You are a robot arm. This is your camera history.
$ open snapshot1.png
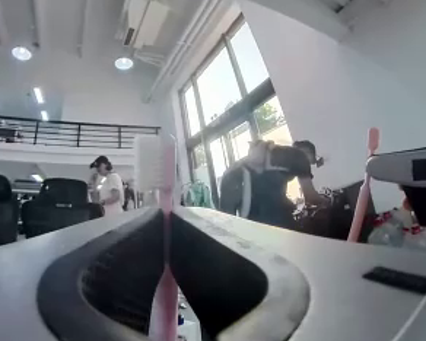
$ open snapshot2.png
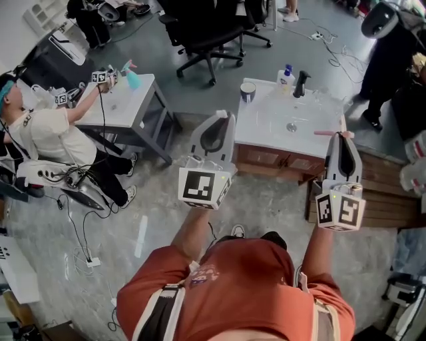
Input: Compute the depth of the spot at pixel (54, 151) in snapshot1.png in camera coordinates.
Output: 5.29 meters
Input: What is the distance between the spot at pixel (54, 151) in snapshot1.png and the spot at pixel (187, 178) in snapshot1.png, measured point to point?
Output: 3.89 meters
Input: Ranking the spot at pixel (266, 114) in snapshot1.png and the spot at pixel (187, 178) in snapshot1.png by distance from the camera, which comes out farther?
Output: The spot at pixel (187, 178) in snapshot1.png
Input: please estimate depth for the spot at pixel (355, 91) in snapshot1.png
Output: 2.40 meters
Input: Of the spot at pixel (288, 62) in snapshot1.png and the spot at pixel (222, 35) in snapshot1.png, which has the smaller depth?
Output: The spot at pixel (288, 62) in snapshot1.png
